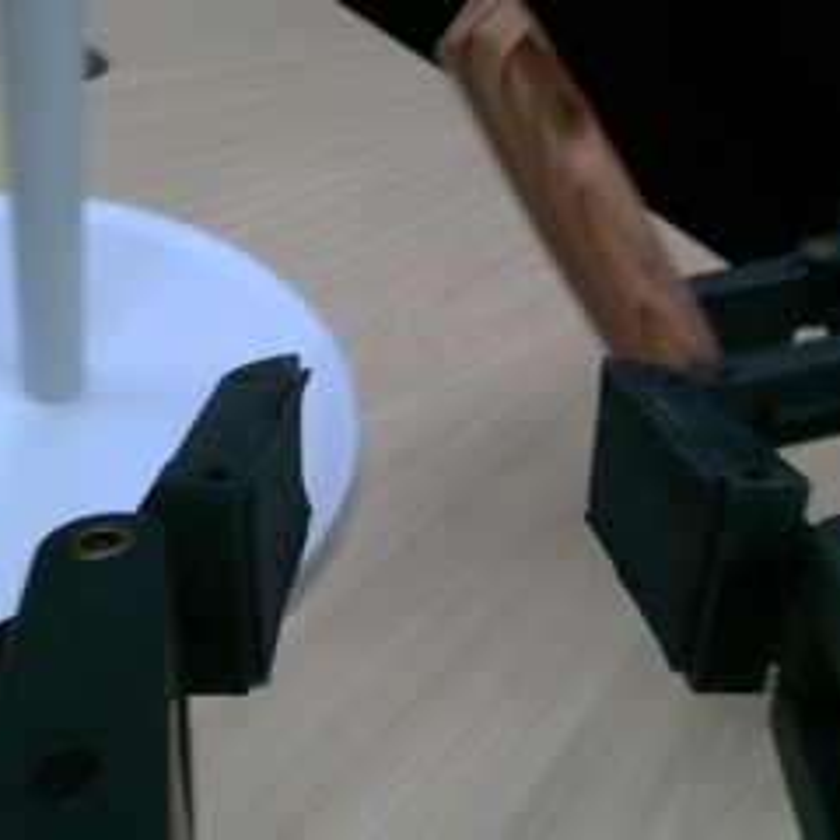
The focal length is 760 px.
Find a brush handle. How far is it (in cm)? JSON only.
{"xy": [498, 54], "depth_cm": 13.8}
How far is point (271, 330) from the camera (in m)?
0.299
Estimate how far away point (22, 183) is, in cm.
19.6
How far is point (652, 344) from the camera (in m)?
0.160
